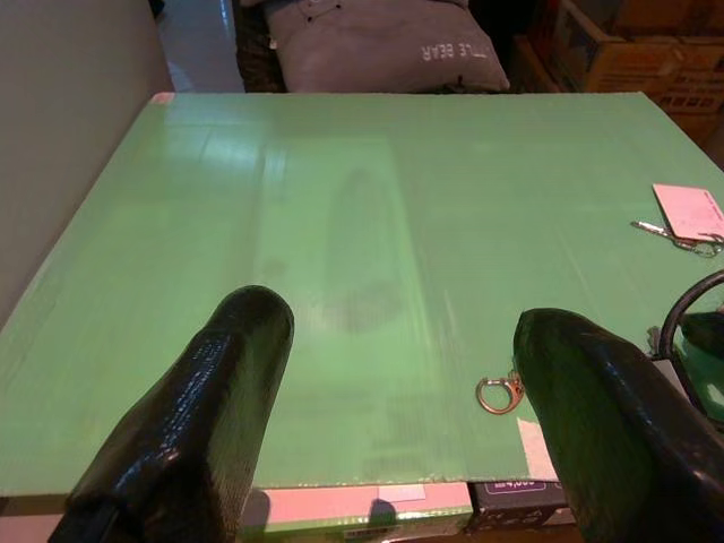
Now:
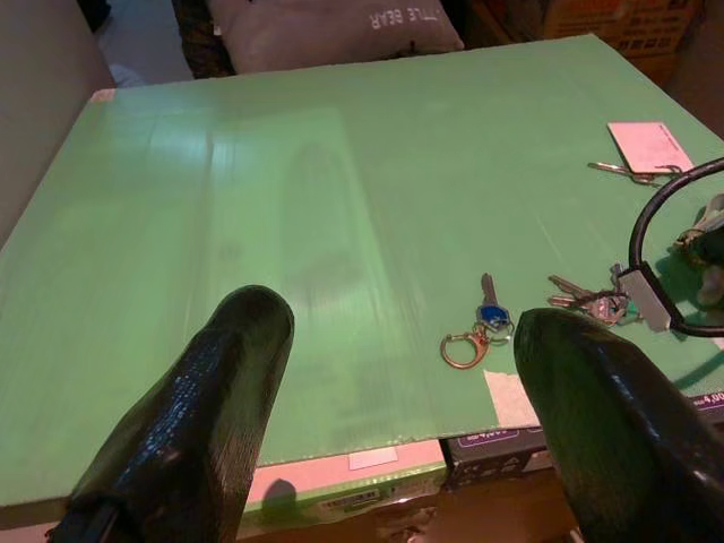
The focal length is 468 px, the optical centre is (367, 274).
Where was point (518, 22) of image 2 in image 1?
[563, 66]
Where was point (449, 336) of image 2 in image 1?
[486, 380]
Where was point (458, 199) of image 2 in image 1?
[501, 243]
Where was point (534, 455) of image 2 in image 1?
[558, 511]
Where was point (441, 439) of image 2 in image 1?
[470, 483]
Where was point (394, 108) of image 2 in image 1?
[443, 143]
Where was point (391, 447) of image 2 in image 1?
[421, 484]
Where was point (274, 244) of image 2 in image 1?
[319, 266]
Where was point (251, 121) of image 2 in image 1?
[303, 140]
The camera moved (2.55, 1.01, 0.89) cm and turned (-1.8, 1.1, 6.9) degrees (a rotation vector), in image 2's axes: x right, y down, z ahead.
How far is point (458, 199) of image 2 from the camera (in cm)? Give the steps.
In image 1: (501, 243)
Lens distortion: small
Without the rotation = (501, 243) rotated by (1.8, -1.1, -6.9) degrees = (486, 213)
Shift in x = 486 - 458 = 28 px
Pixels from centre = 486 - 367 = 119 px
Depth = (focal length * move right - pixels from centre * move ahead) / shift = (468 * 2.55 - 119 * 0.89) / 28 = (1193.4 - 105.91) / 28 = 1087.49 / 28 = 38.8 cm
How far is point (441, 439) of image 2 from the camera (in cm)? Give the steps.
In image 1: (470, 483)
Lens distortion: small
Without the rotation = (470, 483) rotated by (1.8, -1.1, -6.9) degrees = (482, 452)
Shift in x = 482 - 441 = 41 px
Pixels from centre = 482 - 367 = 115 px
Depth = (focal length * move right - pixels from centre * move ahead) / shift = (468 * 2.55 - 115 * 0.89) / 41 = (1193.4 - 102.35) / 41 = 1091.05 / 41 = 26.6 cm
